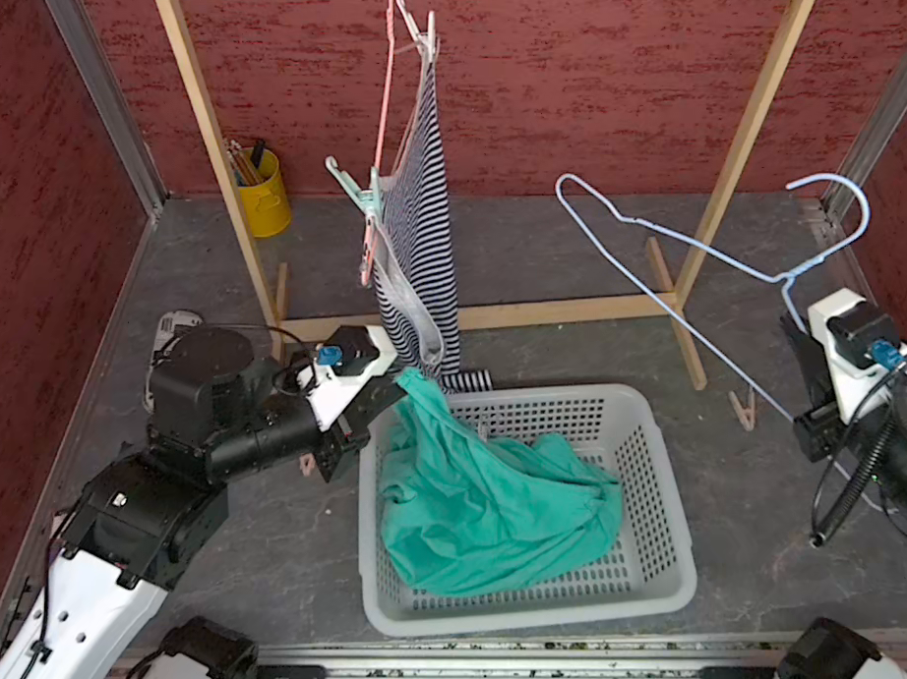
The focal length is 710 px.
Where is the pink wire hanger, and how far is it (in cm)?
(367, 254), 59.5 cm
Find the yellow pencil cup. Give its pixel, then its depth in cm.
(268, 214), 112.3 cm
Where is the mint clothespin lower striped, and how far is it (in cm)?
(370, 200), 60.7 cm
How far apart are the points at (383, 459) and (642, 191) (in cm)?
68.4
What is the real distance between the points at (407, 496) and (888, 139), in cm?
94.0
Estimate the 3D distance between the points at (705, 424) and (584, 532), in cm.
26.0
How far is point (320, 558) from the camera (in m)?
0.854
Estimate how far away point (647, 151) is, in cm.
118.4
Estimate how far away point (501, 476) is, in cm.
78.4
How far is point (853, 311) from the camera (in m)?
0.462
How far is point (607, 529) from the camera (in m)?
0.845
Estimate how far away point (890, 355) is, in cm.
43.0
